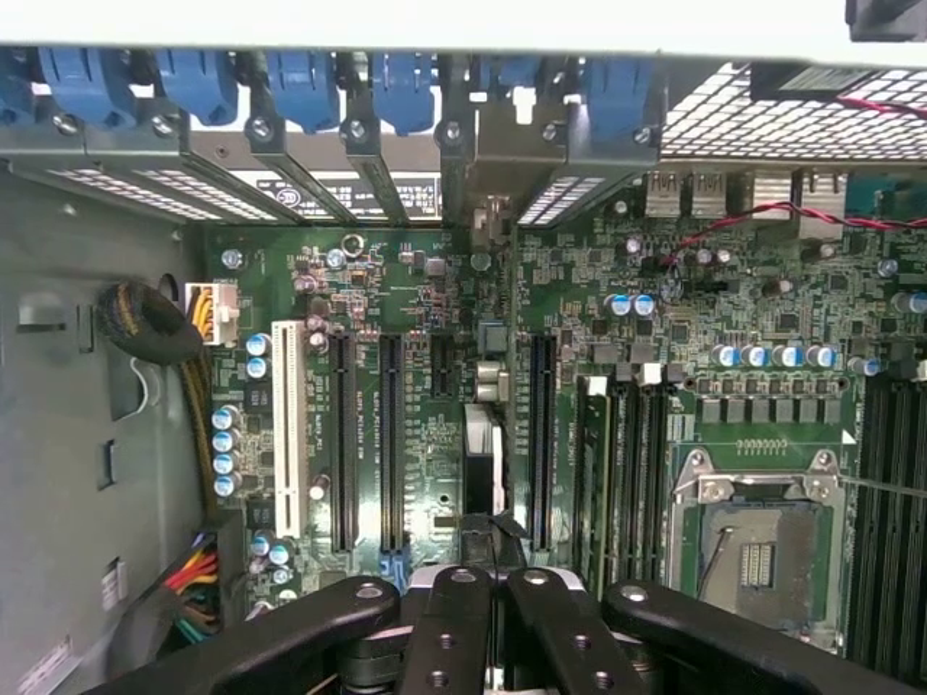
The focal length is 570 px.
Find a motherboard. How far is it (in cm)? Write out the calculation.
Pixel: (613, 382)
Opposite edges: (212, 375), (870, 426)
Apparent span = √((870 - 212)² + (426 - 375)²) = 660 px
Actual span ≈ 27.7 cm
Depth = focal length × actual span / apparent span = 570 × 27.7 / 660 = 23.9 cm
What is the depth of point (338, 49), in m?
0.081
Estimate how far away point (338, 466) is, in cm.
23.5
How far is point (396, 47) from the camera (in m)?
0.080
